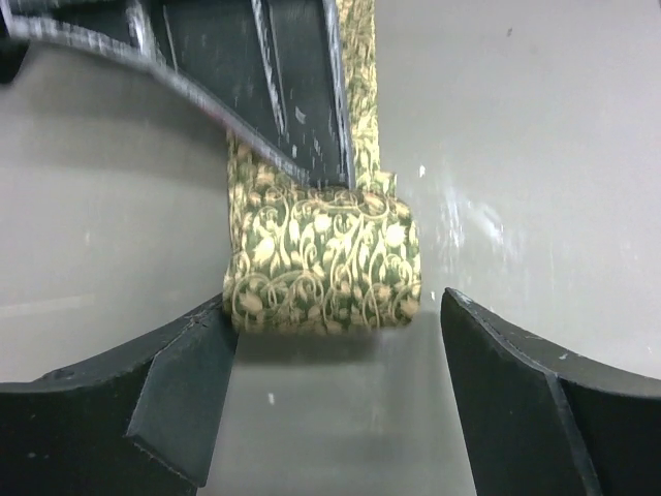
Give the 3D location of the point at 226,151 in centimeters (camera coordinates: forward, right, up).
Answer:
(17.5, -4.7, 4.2)

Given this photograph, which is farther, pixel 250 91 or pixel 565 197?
pixel 565 197

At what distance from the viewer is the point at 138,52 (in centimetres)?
12.8

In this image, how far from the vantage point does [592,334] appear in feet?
0.53

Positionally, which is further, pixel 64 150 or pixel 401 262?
pixel 64 150

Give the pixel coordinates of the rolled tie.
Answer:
[322, 264]

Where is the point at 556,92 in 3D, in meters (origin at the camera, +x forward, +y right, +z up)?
(0.195, 0.108, 0.076)

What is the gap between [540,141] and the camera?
0.19 m

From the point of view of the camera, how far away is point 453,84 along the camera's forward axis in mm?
193

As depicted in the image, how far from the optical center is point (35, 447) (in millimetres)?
56

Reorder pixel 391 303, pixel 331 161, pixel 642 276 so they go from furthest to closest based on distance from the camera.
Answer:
pixel 642 276, pixel 331 161, pixel 391 303

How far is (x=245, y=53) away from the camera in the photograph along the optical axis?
135mm

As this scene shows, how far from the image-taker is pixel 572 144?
18.7 cm

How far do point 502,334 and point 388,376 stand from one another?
6.2cm

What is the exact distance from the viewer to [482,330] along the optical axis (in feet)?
0.34

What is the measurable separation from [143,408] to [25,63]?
18.7 centimetres

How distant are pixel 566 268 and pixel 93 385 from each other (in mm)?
172

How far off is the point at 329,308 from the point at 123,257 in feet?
0.29
